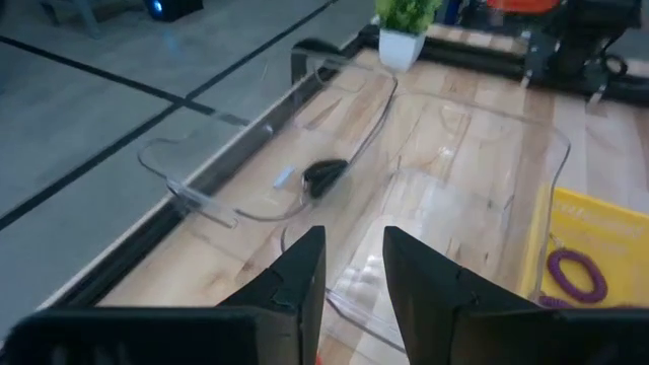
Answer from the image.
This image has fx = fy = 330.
How far to the side of the end effector does the purple coil at (593, 297) lie? [centimeters] No need to be exact. Format: JSON Positive means right. -> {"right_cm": 23}
From the gripper's perspective, how far above or below its aim is the purple coil at (593, 297)? [centimeters] No need to be exact. Format: JSON Count down as positive. -> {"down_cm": 14}
